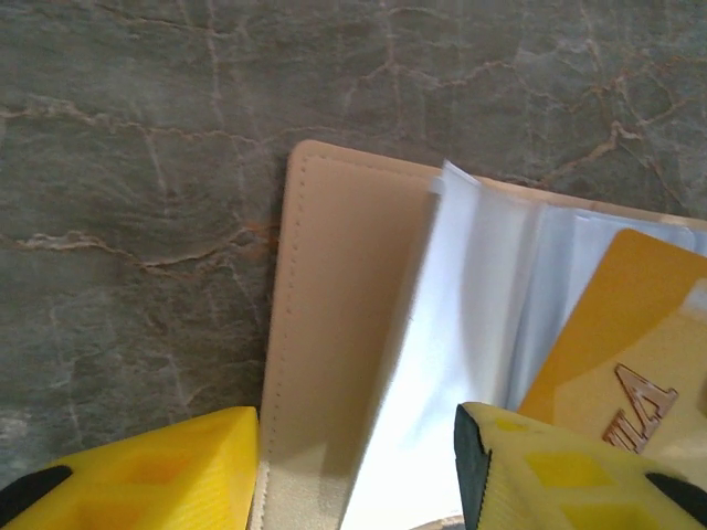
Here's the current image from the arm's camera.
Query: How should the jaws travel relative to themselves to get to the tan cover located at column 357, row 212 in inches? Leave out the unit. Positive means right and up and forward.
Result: (0.0, 1.4, 1.5)
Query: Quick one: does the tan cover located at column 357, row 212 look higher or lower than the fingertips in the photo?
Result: higher
